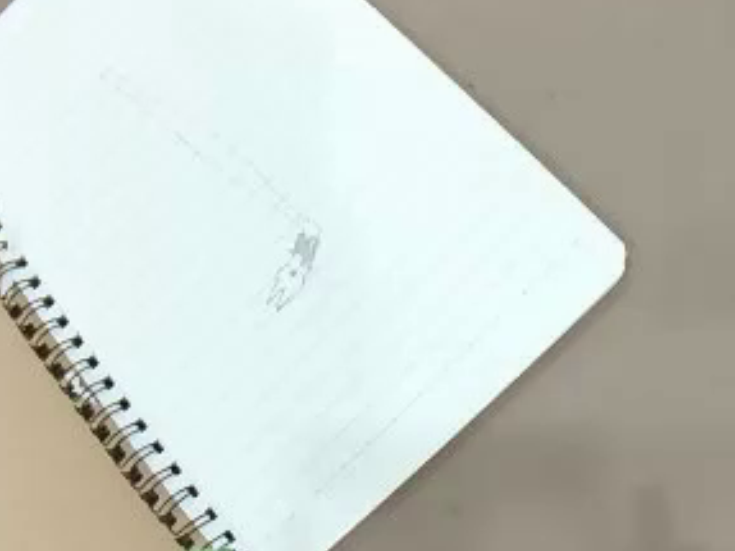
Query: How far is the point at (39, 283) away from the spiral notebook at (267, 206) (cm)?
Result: 8.1 centimetres
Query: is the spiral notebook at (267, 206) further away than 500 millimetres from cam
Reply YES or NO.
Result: NO
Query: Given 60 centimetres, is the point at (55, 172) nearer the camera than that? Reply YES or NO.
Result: YES
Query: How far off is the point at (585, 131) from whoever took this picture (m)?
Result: 0.248 metres
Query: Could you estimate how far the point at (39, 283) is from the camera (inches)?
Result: 11.2 inches
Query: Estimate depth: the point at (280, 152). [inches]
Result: 10.6 inches
